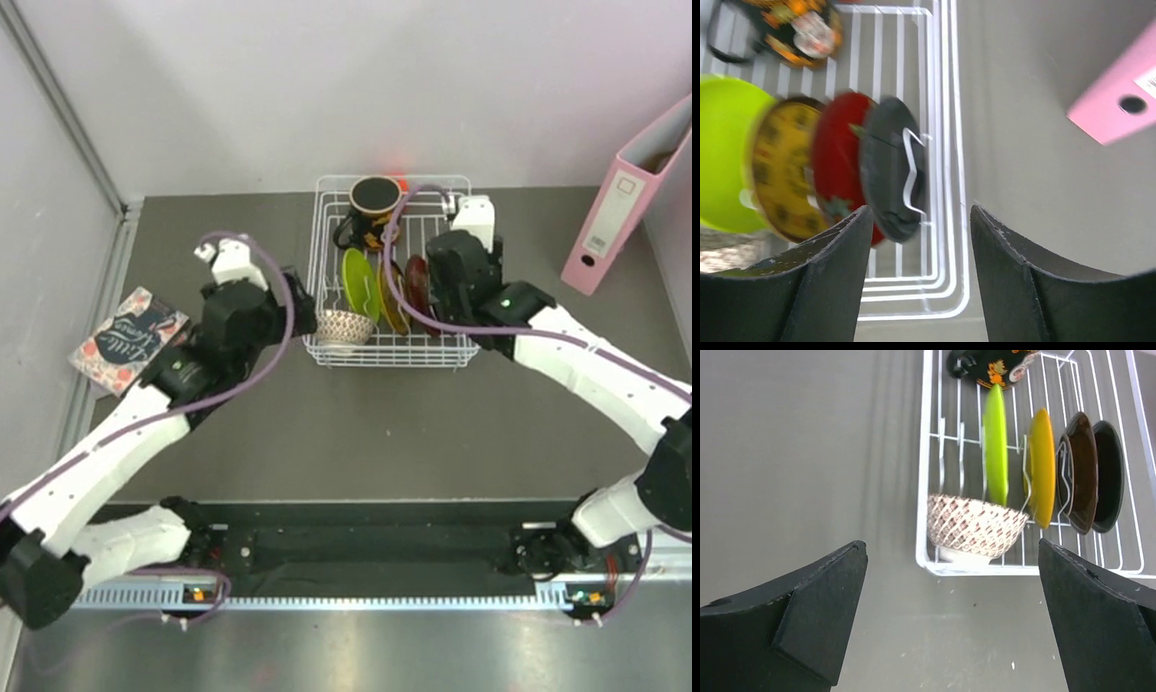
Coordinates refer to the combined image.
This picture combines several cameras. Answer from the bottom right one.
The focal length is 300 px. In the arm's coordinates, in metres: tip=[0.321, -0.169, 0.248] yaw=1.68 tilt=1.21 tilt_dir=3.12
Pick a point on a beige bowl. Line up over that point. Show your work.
Beige bowl: at (976, 525)
Where the gripper would land: (890, 581)
Offset right in the picture ≈ 0.061 m
Offset up in the picture ≈ 0.044 m
Picture right, in the arm's axes = (cos(yaw), sin(yaw)) = (cos(1.68), sin(1.68)) = (-0.109, 0.994)
Picture up, in the arm's axes = (-sin(yaw), cos(yaw)) = (-0.994, -0.109)
Move = offset right × picture right + offset up × picture up = 0.061 × (-0.109, 0.994) + 0.044 × (-0.994, -0.109) = (-0.050, 0.056) m
New position = tip + move = (0.321, -0.169) + (-0.050, 0.056) = (0.271, -0.113) m
Length of the move = √((-0.050)² + 0.056²) = 0.075 m
Lined up before the move (within 0.02 m)? 0.075 ≥ 0.02, so no
